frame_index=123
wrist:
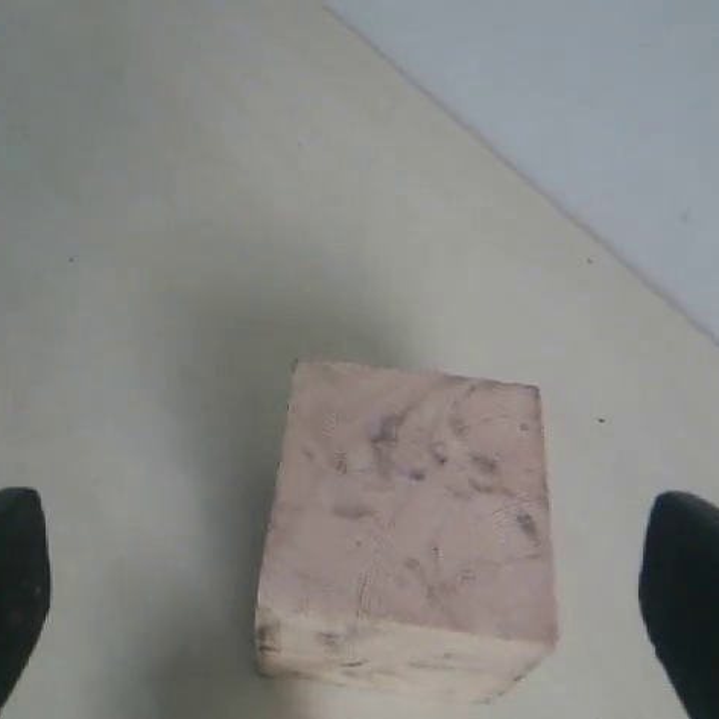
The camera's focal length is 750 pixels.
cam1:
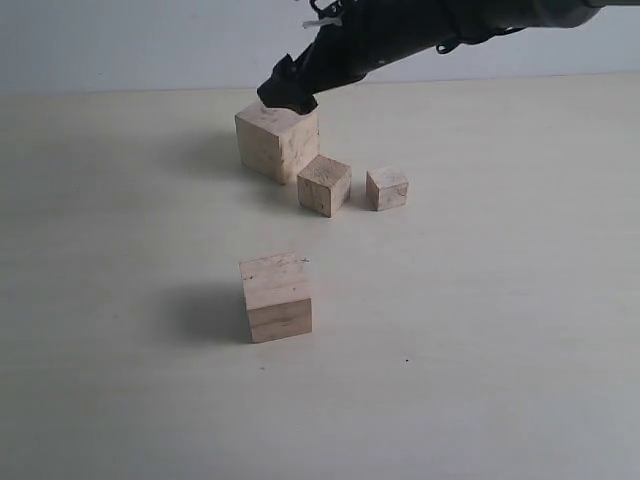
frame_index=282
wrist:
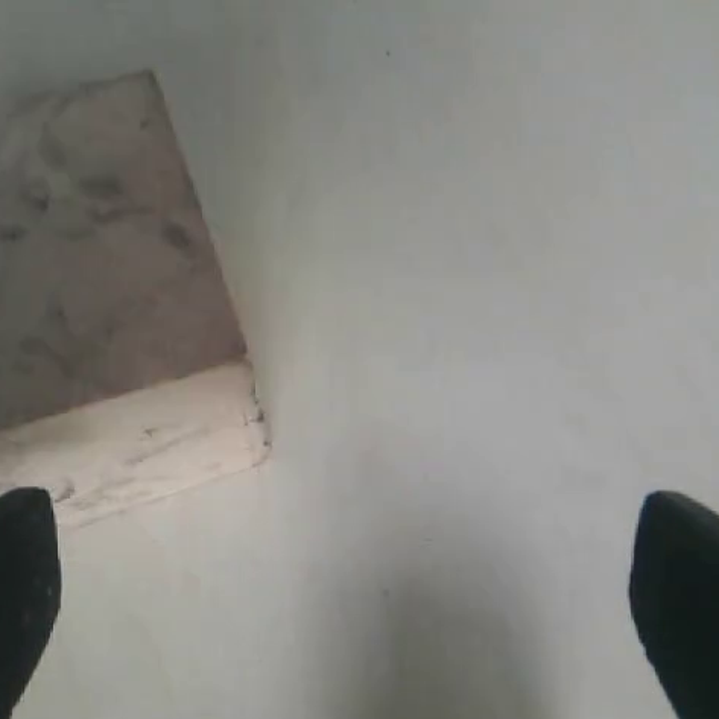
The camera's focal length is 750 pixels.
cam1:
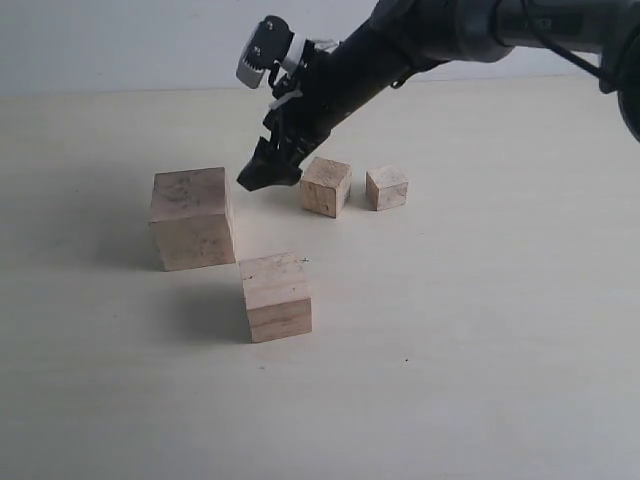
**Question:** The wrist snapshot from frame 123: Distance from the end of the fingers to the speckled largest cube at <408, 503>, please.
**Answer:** The speckled largest cube at <408, 503> is located 89 millimetres from the end effector's fingertips.

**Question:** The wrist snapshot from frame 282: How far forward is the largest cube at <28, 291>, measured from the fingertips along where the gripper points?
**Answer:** Along where the gripper points, the separation between its tips and the largest cube at <28, 291> is 38 millimetres.

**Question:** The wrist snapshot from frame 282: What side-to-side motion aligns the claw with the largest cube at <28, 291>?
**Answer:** Taken left-right from the claw, the largest cube at <28, 291> is located 60 millimetres left.

